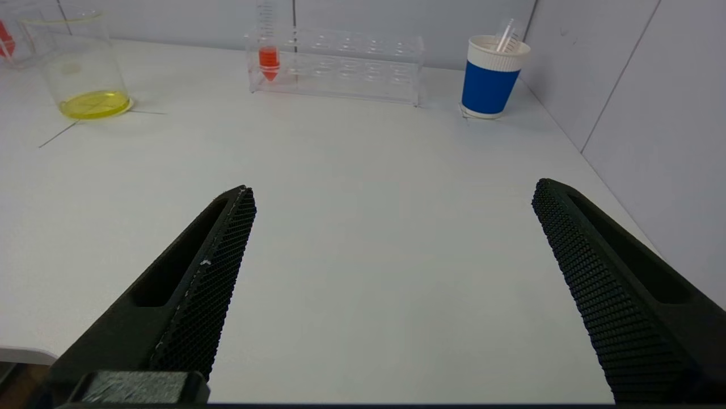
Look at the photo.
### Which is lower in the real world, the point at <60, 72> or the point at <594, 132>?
point at <594, 132>

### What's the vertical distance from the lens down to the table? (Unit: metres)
0.210

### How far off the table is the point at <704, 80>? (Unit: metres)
0.126

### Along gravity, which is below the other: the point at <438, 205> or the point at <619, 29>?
point at <438, 205>

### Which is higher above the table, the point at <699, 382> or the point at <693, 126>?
point at <699, 382>

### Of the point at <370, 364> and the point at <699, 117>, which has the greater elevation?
point at <699, 117>

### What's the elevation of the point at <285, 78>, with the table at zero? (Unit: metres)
0.017

